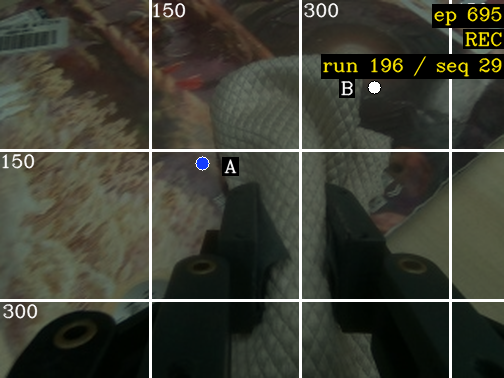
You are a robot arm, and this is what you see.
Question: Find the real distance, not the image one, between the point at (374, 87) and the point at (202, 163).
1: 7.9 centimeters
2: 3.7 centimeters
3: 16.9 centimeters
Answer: 1

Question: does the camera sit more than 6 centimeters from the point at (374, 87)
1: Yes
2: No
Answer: 1

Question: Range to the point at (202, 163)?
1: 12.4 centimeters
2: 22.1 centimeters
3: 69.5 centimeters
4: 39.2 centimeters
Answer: 1

